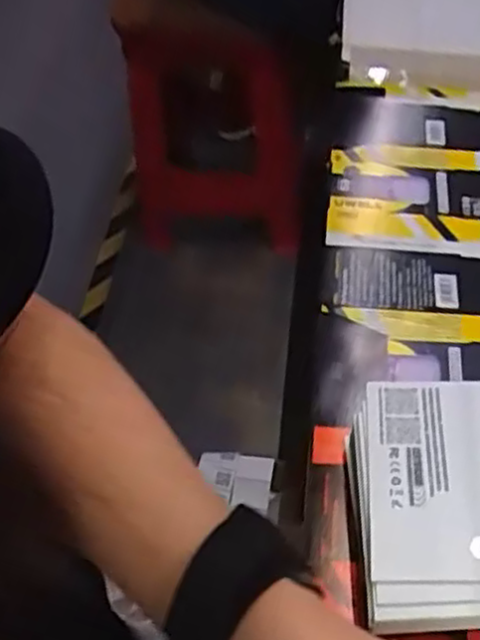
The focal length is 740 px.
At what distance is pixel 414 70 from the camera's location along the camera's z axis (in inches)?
27.49

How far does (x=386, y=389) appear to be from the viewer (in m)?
0.37

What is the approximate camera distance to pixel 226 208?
1.81 m

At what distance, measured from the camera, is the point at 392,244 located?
20.61 inches

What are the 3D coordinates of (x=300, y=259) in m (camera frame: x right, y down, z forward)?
(0.135, -0.121, 1.658)

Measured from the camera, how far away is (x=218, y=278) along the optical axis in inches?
73.55

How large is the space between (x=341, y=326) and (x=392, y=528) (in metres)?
0.17

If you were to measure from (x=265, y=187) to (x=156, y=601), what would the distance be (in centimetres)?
149.9

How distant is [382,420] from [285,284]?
1.38m

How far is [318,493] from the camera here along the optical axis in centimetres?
36.9

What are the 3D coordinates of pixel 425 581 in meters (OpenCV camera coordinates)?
(0.077, 0.108, 0.287)

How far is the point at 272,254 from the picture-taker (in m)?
1.72

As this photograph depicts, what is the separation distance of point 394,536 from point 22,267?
0.18 meters

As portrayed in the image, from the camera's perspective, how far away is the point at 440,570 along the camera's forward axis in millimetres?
289

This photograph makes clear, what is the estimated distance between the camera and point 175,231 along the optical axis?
1.96 metres

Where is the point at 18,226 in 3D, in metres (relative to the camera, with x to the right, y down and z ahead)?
(-0.077, -0.030, 0.293)
